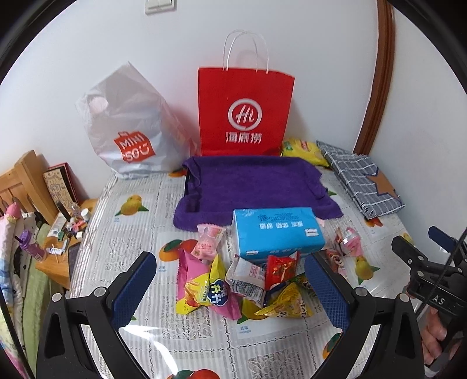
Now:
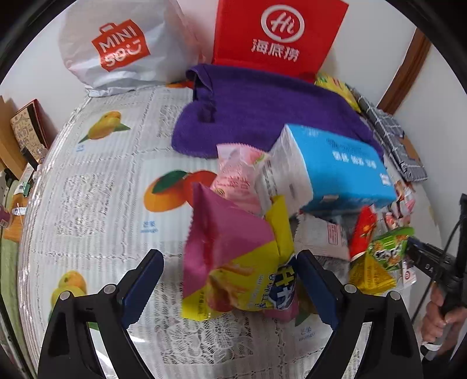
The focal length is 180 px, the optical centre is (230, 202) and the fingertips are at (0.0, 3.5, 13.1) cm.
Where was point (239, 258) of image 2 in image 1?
[194, 279]
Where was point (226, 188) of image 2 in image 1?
[200, 249]
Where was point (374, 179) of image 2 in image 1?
[298, 234]
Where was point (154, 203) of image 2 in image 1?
[164, 257]
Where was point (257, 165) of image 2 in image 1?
[218, 236]
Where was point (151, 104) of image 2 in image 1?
[160, 192]
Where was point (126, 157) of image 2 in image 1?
[148, 230]
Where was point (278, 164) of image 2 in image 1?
[233, 233]
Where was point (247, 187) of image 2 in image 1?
[210, 249]
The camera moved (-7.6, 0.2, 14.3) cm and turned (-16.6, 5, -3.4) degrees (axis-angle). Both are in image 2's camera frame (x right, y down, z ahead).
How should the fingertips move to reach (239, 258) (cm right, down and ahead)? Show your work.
Same point in image 1: (194, 279)
Lens distortion: too large to triangulate
Depth ≈ 9.0 cm
Right of the camera = (x − centre x) × depth ÷ focal length = (239 − 230) × 9.0 ÷ 180 = 0.5 cm
Down from the camera = (y − centre y) × depth ÷ focal length = (258 − 202) × 9.0 ÷ 180 = 2.8 cm
From the fingertips = (right, down, depth) − fingertips = (0.5, 2.8, 9.0) − (0.0, 3.5, 13.1) = (0.5, -0.7, -4.1) cm
If I closed now, would that point be between the fingertips? maybe
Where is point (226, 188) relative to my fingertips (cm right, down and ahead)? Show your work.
Same point in image 1: (200, 249)
Lens distortion: small
Corrected for the turn = (200, 249) rotated by (16.6, -5, 3.4) degrees = (183, 194)
Shift in x = 183 − 226 = -43 px
Pixels from centre = 183 − 230 = -47 px
Depth = (focal length × move right − pixels from centre × move ahead) ÷ shift = (180 × (-7.6) − (-47) × 14.3) ÷ (-43) = (-1368 − (-672.1)) ÷ (-43) = -695.9 ÷ (-43) = 16.2 cm
Right of the camera = (x − centre x) × depth ÷ focal length = (226 − 230) × 16.2 ÷ 180 = -0.4 cm
Down from the camera = (y − centre y) × depth ÷ focal length = (188 − 202) × 16.2 ÷ 180 = -1.3 cm
From the fingertips = (right, down, depth) − fingertips = (-0.4, -1.3, 16.2) − (0.0, 3.5, 13.1) = (-0.4, -4.8, 3.1) cm
If I closed now, would that point be between the fingertips? no
